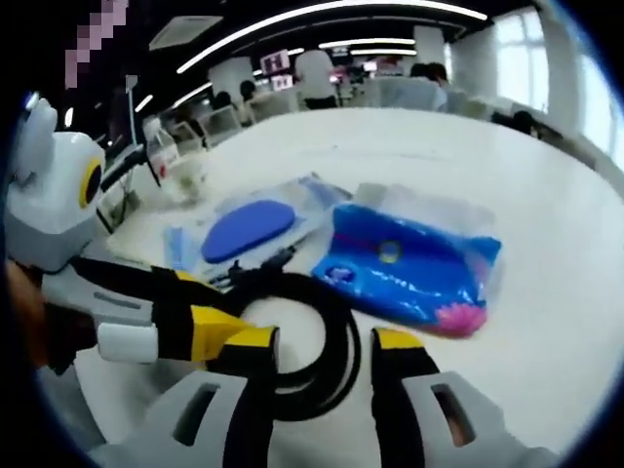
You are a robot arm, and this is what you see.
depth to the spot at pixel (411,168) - 28.8 centimeters
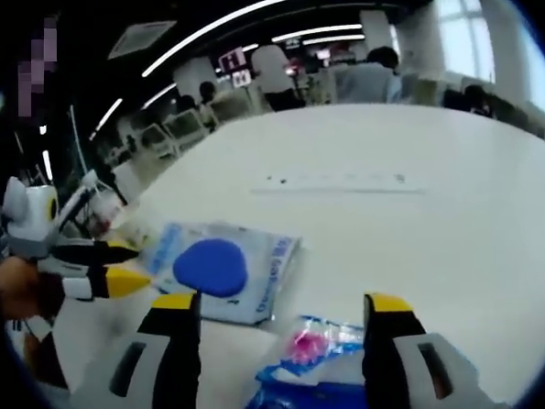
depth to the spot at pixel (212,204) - 35.0 centimeters
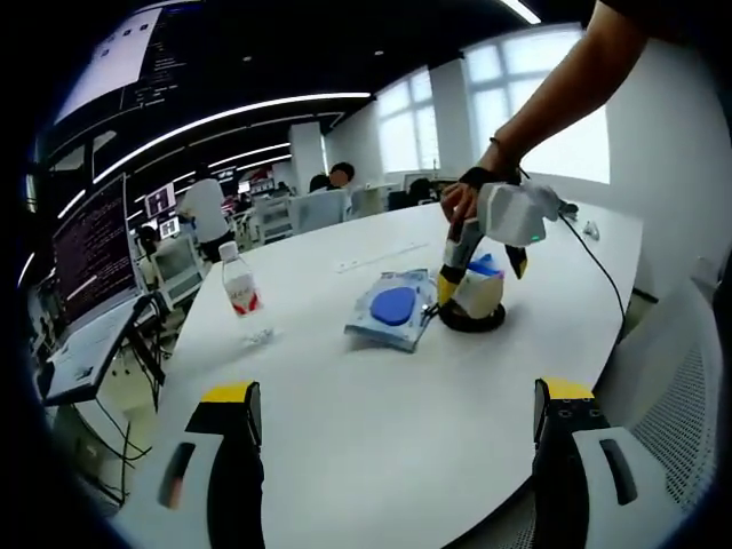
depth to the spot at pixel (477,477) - 15.5 centimeters
